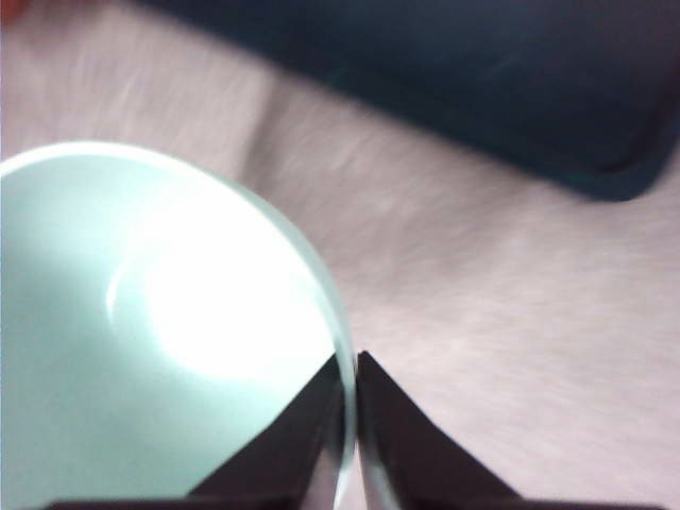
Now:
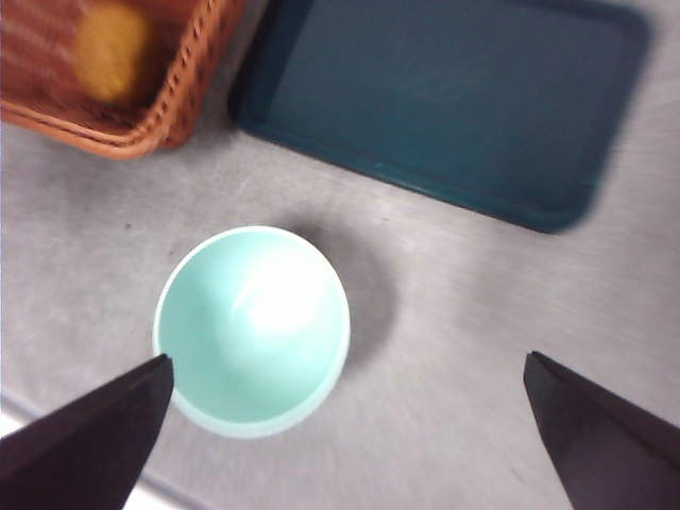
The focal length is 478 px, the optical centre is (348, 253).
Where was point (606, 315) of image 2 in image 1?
[654, 320]
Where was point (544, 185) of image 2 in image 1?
[605, 121]
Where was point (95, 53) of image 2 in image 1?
out of view
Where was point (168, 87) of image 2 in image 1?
out of view
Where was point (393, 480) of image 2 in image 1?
[351, 492]
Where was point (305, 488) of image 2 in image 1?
hidden
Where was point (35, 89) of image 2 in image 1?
out of view
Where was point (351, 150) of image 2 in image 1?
[295, 37]
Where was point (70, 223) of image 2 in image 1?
out of view
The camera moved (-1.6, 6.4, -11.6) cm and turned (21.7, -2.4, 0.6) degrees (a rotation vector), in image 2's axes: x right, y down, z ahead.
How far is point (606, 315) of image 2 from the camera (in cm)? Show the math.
In image 1: (654, 320)
Lens distortion: small
With the camera's turn undone = (654, 320) rotated by (-21.7, 2.4, -0.6) degrees = (731, 527)
Disparity in y = 527 − 315 = 212 px
Pixels from centre = 527 − 253 = 274 px
Depth = (focal length × move down − pixels from centre × move ahead) ÷ disparity = (478 × 6.4 − 274 × (-11.6)) ÷ 212 = (3059.2 − (-3178.4)) ÷ 212 = 6237.6 ÷ 212 = 29.4 cm
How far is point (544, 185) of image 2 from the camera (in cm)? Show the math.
In image 1: (605, 121)
Lens distortion: small
With the camera's turn undone = (605, 121) rotated by (-21.7, 2.4, -0.6) degrees = (622, 302)
Disparity in y = 302 − 185 = 117 px
Pixels from centre = 302 − 253 = 49 px
Depth = (focal length × move down − pixels from centre × move ahead) ÷ disparity = (478 × 6.4 − 49 × (-11.6)) ÷ 117 = (3059.2 − (-568.4)) ÷ 117 = 3627.6 ÷ 117 = 31.0 cm
